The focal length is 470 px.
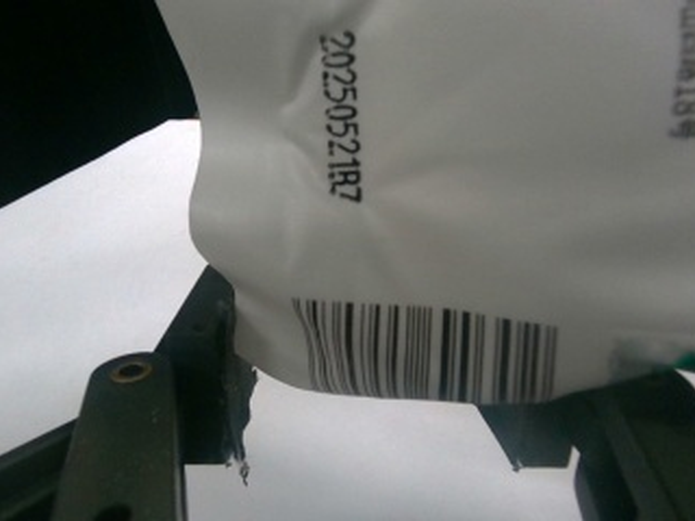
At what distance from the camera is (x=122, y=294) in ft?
0.902

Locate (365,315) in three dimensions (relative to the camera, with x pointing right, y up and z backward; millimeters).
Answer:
(3, -8, -70)

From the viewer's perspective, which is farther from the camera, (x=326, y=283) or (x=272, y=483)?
(x=272, y=483)

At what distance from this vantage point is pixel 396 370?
7.1cm

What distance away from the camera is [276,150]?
0.232ft

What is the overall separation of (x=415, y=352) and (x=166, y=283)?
243 millimetres

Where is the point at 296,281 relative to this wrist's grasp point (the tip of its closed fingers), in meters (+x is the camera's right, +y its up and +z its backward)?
(-0.009, 0.003, 0.041)

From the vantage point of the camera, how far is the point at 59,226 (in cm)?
35.1

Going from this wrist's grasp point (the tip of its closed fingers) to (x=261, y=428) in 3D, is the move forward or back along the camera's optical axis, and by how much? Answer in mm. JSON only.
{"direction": "forward", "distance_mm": 80}

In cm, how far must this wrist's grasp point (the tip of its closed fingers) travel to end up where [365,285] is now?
4.4

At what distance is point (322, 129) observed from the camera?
0.067 meters

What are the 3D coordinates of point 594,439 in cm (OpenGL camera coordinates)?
(3.3, -2.4, -6.6)

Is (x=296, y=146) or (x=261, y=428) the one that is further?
(x=261, y=428)

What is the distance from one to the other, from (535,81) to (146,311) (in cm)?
24.9

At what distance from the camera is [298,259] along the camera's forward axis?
70 millimetres

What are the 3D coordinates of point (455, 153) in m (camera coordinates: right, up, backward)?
(0.014, 0.014, -0.062)

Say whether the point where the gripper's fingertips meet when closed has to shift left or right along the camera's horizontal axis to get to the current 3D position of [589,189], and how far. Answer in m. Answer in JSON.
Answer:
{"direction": "right", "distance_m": 0.028}

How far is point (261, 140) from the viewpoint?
0.235ft

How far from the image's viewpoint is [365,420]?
7.64 inches

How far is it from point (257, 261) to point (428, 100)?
34mm

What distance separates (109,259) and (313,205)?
28.5 cm

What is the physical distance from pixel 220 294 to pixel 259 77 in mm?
38

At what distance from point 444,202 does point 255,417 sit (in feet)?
0.532

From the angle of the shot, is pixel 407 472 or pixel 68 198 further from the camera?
pixel 68 198

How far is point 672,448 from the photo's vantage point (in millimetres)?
58

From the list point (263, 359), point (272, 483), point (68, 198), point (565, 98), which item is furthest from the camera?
point (68, 198)

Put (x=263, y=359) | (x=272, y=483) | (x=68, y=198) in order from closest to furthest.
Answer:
(x=263, y=359), (x=272, y=483), (x=68, y=198)
